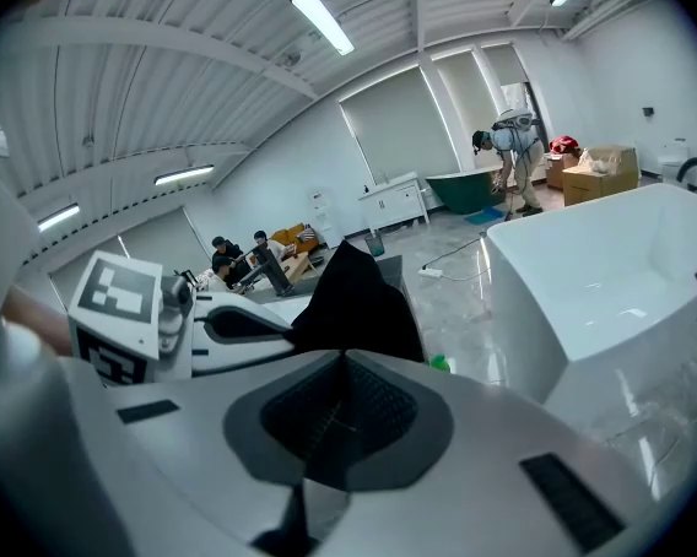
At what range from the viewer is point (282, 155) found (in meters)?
3.234

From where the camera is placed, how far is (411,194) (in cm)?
266.0

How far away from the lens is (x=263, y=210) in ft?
13.251

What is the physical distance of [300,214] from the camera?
12.711ft

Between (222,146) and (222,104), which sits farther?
(222,146)

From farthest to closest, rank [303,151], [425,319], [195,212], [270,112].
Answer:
[195,212] > [303,151] > [270,112] > [425,319]

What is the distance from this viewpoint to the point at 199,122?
5.365ft

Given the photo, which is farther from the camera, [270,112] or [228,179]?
[228,179]

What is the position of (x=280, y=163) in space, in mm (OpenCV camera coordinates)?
(-1457, -2432, 3345)

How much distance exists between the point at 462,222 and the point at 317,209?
8.528 ft

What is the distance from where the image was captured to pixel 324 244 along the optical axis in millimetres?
4118

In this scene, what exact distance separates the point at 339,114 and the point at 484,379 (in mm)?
4027

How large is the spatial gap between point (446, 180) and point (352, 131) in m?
1.910

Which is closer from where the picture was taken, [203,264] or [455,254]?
[455,254]

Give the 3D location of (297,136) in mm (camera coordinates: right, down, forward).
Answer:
(-1010, -2802, 2970)

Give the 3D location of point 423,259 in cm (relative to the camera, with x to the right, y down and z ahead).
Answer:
(82.9, -19.9, 193.6)

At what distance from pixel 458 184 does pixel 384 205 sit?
118.7cm

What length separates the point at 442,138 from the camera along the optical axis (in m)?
2.468

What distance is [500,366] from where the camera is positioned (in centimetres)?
74.0

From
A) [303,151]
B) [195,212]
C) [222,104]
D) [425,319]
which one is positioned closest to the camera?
[425,319]

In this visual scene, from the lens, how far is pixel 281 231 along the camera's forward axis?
13.028 ft

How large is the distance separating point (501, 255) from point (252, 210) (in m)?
4.911

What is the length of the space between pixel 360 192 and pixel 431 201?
1.358 meters
